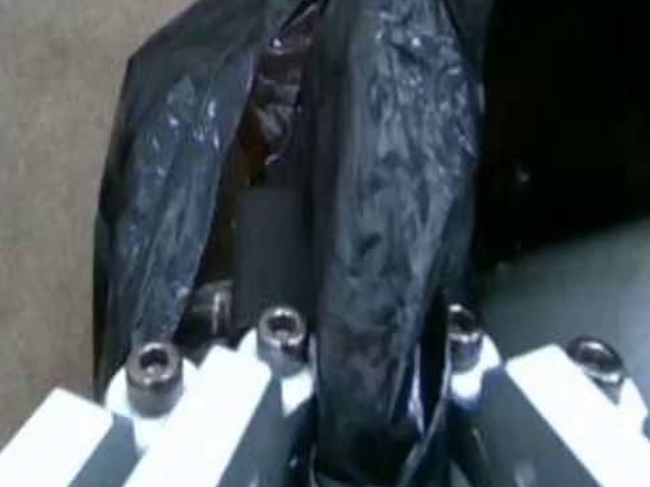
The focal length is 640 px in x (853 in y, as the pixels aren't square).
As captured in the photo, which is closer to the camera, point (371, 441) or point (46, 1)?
point (371, 441)

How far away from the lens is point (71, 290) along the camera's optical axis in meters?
0.542

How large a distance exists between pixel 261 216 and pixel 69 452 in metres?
0.045

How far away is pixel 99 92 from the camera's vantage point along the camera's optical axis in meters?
0.609

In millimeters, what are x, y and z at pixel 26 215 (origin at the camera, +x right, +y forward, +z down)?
(-262, 544, -18)

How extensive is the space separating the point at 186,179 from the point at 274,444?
1.79 inches

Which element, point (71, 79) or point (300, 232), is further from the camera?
point (71, 79)

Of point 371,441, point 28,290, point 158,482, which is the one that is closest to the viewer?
point 158,482

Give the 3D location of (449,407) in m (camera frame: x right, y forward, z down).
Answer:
(0.018, 0.097, 0.018)

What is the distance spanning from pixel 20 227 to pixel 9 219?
0.010m

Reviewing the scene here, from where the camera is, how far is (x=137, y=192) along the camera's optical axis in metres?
0.120

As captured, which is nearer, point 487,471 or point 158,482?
point 158,482

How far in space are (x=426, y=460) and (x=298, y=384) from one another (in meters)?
0.020

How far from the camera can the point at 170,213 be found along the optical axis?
0.115 m

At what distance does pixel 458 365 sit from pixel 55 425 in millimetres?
57

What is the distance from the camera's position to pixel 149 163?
4.70 inches

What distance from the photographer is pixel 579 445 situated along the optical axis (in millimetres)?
74

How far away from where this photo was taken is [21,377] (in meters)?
0.504

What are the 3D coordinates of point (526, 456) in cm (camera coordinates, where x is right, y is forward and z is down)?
(2.4, 8.3, 1.9)

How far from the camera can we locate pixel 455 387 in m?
0.097

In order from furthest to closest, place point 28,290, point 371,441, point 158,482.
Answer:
point 28,290 > point 371,441 > point 158,482

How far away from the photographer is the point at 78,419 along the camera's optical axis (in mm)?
78
